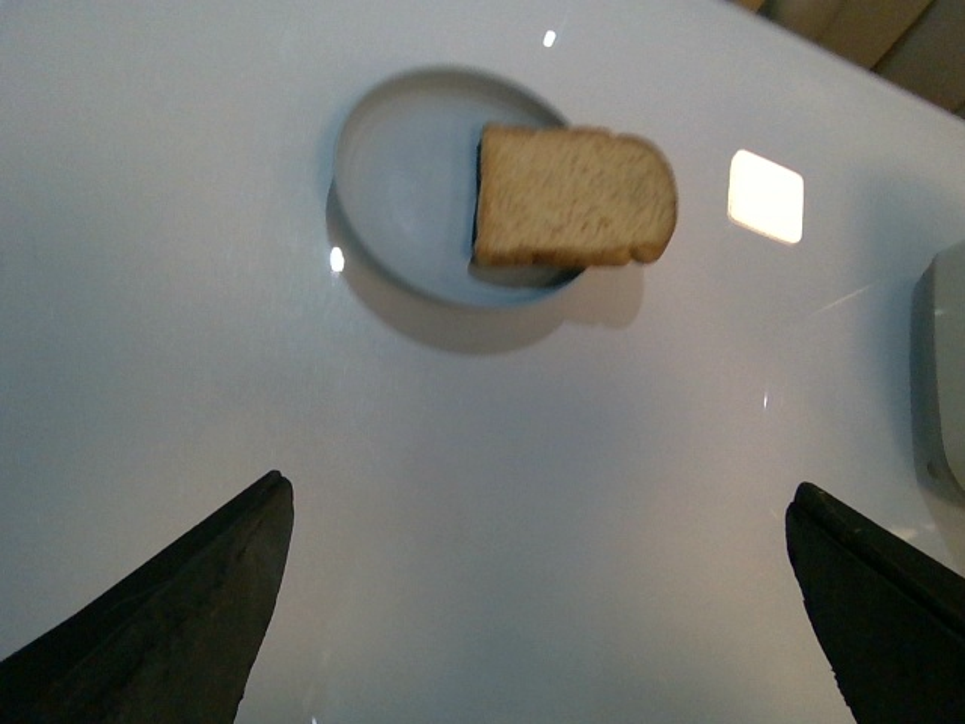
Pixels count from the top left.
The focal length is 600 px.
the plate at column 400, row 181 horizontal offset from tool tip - left by 6 cm
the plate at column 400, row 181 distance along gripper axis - 35 cm
